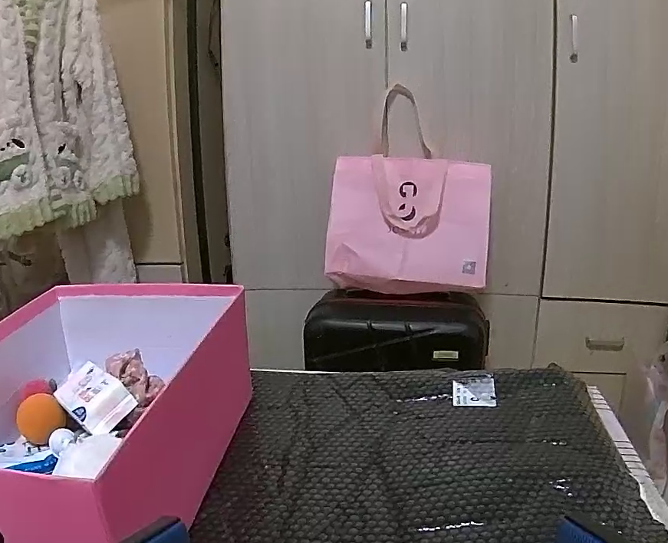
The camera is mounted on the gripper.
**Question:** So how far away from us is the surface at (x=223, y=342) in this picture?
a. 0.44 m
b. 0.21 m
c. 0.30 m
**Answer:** a

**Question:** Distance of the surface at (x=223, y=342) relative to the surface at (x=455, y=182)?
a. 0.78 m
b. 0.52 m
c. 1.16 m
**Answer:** a

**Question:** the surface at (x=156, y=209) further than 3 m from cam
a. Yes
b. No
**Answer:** b

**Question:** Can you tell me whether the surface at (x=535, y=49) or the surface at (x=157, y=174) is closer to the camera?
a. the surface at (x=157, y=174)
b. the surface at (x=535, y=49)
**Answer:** b

